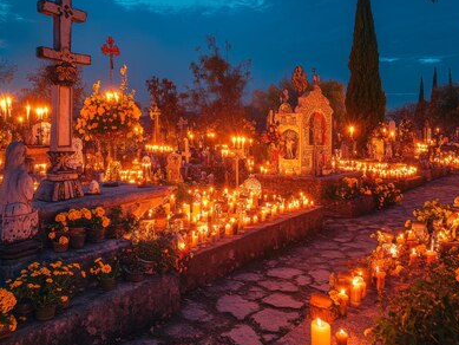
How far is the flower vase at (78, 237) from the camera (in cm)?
524.2
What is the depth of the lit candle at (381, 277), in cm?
583.6
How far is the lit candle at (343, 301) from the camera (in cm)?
495.7
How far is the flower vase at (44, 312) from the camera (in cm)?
389.6
